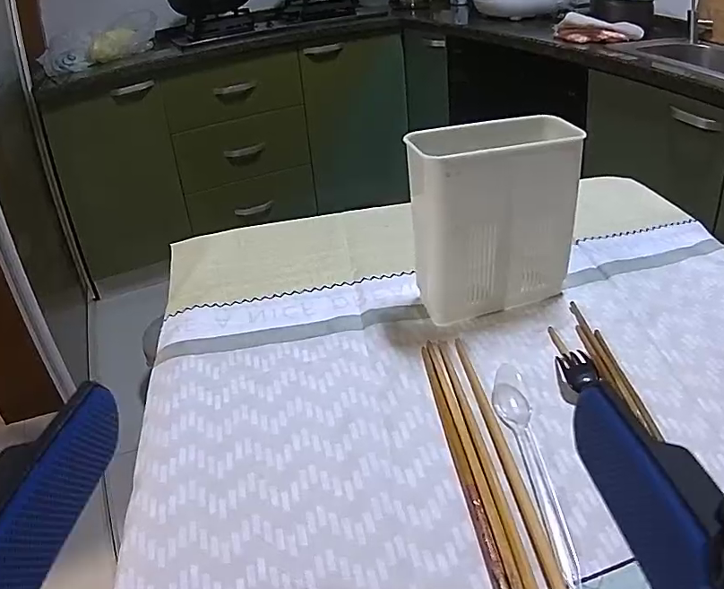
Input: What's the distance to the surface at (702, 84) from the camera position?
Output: approximately 2.8 ft
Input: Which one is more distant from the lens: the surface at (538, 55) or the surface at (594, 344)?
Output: the surface at (538, 55)
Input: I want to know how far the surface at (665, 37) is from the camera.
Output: approximately 4.1 ft
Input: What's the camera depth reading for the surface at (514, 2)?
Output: approximately 4.8 ft
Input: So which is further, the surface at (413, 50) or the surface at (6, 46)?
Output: the surface at (413, 50)
